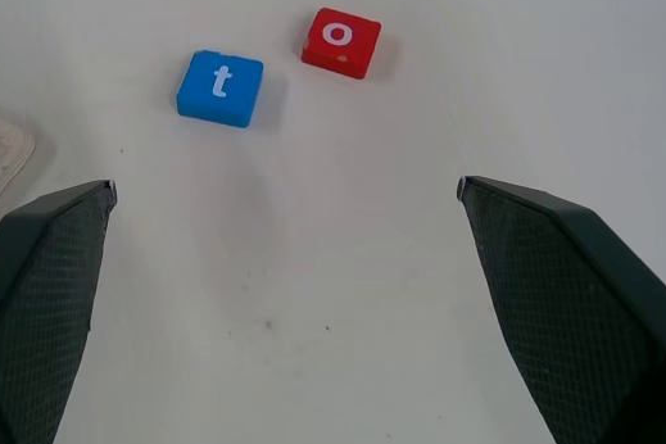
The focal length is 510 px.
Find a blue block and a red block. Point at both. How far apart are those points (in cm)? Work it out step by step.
Blue block: at (218, 90), depth ≈ 21.4 cm
Red block: at (341, 40), depth ≈ 23.3 cm
Difference across the image ≈ 6.1 cm
Depth difference = 23.3 - 21.4 = 1.9 cm
Distance = sqrt(difference across the image^2 + depth difference^2) = sqrt(6.1^2 + 1.9^2) = 6.4 cm
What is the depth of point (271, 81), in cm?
23.0
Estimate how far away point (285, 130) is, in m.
0.22
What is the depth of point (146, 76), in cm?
22.9
